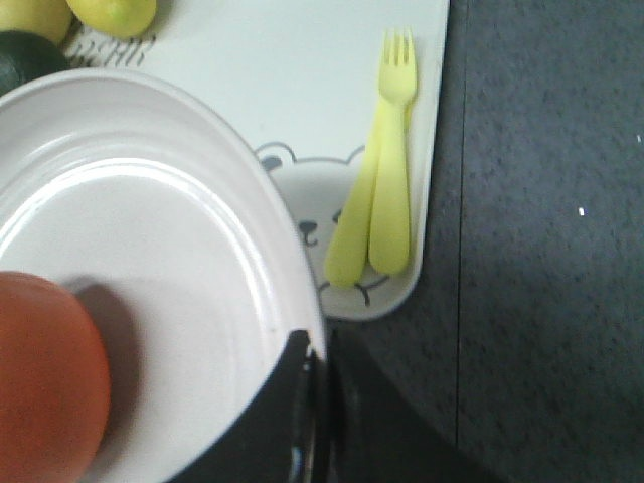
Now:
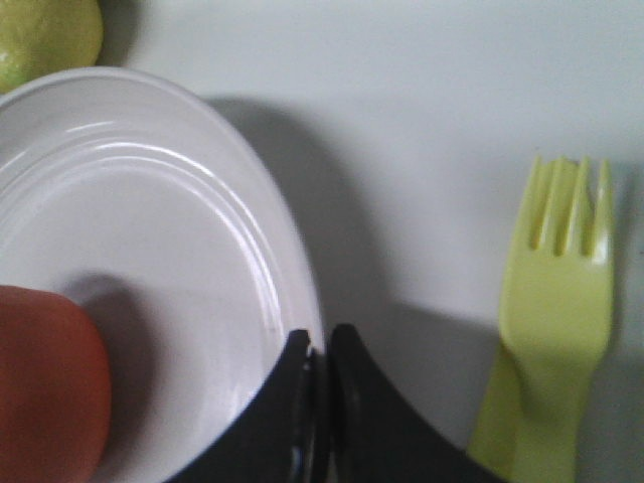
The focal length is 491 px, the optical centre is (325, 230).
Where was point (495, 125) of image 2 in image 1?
[376, 36]
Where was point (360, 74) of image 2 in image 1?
[317, 24]
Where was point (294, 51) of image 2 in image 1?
[284, 18]
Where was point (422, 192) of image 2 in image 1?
[348, 63]
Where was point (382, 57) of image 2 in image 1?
[327, 17]
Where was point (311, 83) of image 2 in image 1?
[294, 29]
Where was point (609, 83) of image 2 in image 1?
[415, 18]
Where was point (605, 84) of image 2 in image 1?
[414, 19]
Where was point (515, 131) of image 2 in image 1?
[383, 37]
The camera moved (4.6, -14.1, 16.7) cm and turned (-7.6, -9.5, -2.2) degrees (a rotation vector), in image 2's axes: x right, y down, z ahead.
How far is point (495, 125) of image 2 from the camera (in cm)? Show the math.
Same point in image 1: (376, 36)
Lens distortion: small
With the camera's turn undone = (376, 36) rotated by (7.6, 9.5, 2.2) degrees = (477, -48)
Disparity in y = -48 - 125 = -173 px
Pixels from centre = -48 - 230 = -278 px
Depth = (focal length * move down - pixels from centre * move ahead) / disparity = (491 * (-14.1) - (-278) * 16.7) / (-173) = (-6923.1 - (-4642.6)) / (-173) = -2280.5 / (-173) = 13.2 cm
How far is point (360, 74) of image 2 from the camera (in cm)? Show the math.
Same point in image 1: (317, 24)
Lens distortion: small
With the camera's turn undone = (317, 24) rotated by (7.6, 9.5, 2.2) degrees = (411, -60)
Disparity in y = -60 - 74 = -134 px
Pixels from centre = -60 - 230 = -290 px
Depth = (focal length * move down - pixels from centre * move ahead) / disparity = (491 * (-14.1) - (-290) * 16.7) / (-134) = (-6923.1 - (-4843)) / (-134) = -2080.1 / (-134) = 15.5 cm
